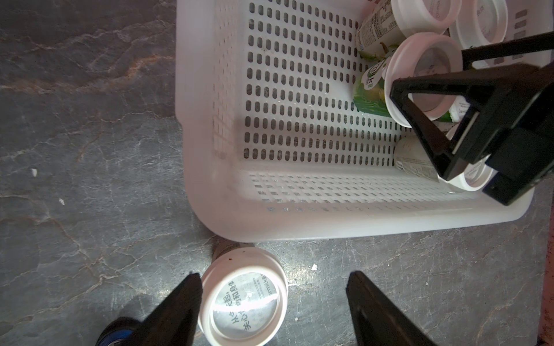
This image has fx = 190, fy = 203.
1. Distance between the spot at column 241, row 26 and the spot at column 187, row 74 please
A: 13.7 cm
B: 2.6 cm
C: 7.9 cm
D: 4.6 cm
A
2. What's the distance from my viewpoint to the spot at column 334, row 78?
A: 24.2 cm
B: 52.2 cm
C: 112.4 cm
D: 11.2 cm
A
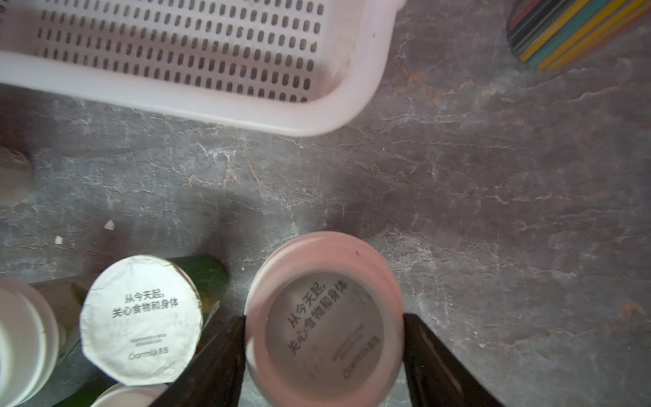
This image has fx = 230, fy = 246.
3. Distance between the spot at column 391, row 368 and the spot at column 521, row 184 please
A: 20.0 cm
B: 36.2 cm
A
4. What's the distance from my viewpoint to the spot at column 92, row 203?
A: 11.0 cm
B: 20.7 cm
C: 39.2 cm
B
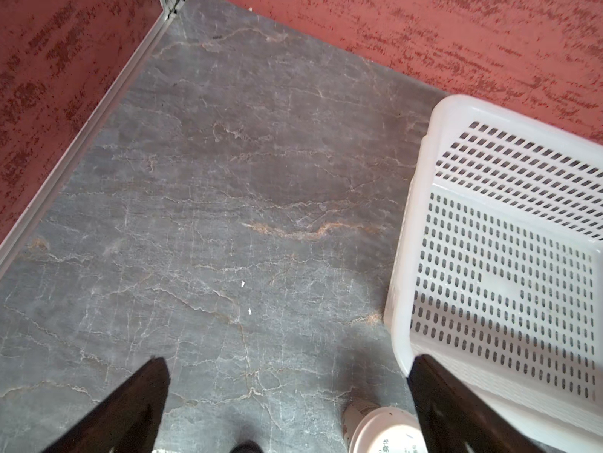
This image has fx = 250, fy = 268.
5. Distance between the spot at column 427, row 419 and the spot at column 270, row 153 please
A: 30.1 cm
B: 45.5 cm
C: 13.2 cm
D: 20.0 cm
A
6. What's the distance from my viewpoint to the spot at column 32, row 303?
A: 11.9 cm
B: 24.8 cm
C: 51.9 cm
B
